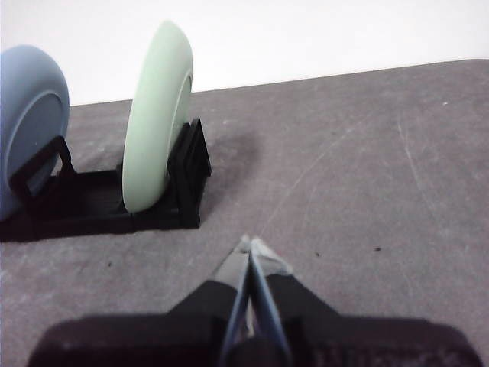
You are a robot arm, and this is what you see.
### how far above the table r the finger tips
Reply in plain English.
To bring its tips level with the table, the hand must descend 13.7 centimetres.

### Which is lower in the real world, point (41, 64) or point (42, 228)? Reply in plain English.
Of point (41, 64) and point (42, 228), point (42, 228) is lower.

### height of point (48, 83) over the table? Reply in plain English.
Relative to the table, the height of point (48, 83) is 14.9 centimetres.

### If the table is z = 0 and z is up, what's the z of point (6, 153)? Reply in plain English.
Measured up from the table, point (6, 153) is at 10.7 centimetres.

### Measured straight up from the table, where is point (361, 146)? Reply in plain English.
Relative to the table, the height of point (361, 146) is 0.0 centimetres.

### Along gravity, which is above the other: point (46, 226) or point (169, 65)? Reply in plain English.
Of point (46, 226) and point (169, 65), point (169, 65) is higher.

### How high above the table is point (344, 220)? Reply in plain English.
Point (344, 220) is 0.0 centimetres above the table.

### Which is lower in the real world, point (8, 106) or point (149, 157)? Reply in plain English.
The one that's lower is point (149, 157).

